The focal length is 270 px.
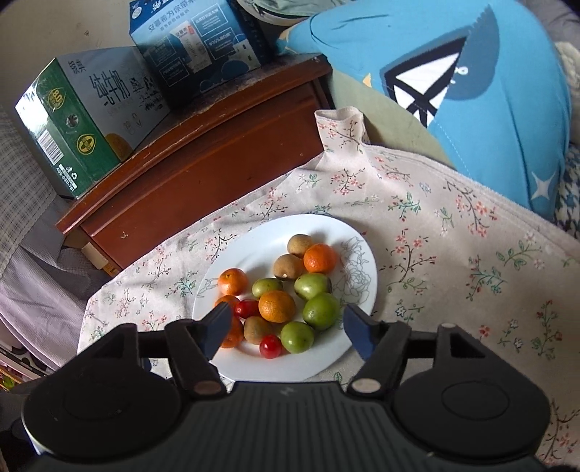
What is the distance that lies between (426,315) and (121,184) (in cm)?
39.8

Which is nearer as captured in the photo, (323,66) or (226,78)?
(323,66)

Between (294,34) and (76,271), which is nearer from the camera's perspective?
(294,34)

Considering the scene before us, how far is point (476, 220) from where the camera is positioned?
175mm

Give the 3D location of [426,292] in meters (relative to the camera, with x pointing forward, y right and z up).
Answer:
(0.209, 0.121, -0.042)

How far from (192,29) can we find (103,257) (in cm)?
53.9

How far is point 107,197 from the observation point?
0.33 meters

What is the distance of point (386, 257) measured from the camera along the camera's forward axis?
258mm

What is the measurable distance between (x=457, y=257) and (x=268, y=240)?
0.708 feet

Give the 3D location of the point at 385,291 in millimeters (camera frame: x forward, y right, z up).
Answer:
(228, 89, -42)

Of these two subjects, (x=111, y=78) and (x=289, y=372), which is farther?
(x=111, y=78)

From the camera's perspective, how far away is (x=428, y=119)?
172 mm

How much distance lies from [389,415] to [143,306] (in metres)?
0.40

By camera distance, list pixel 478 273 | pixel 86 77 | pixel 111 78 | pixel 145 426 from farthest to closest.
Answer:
1. pixel 111 78
2. pixel 86 77
3. pixel 478 273
4. pixel 145 426

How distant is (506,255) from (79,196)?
1.703ft

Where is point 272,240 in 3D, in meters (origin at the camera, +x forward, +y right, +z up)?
(0.330, -0.017, 0.005)

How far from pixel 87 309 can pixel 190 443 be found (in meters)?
0.54

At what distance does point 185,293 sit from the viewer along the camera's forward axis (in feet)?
1.10

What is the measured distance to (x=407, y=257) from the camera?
247 mm

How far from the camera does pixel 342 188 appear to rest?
0.35 m

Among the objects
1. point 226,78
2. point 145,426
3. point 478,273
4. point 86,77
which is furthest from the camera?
point 226,78

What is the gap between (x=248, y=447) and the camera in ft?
0.13

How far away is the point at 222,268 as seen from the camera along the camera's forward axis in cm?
32.5
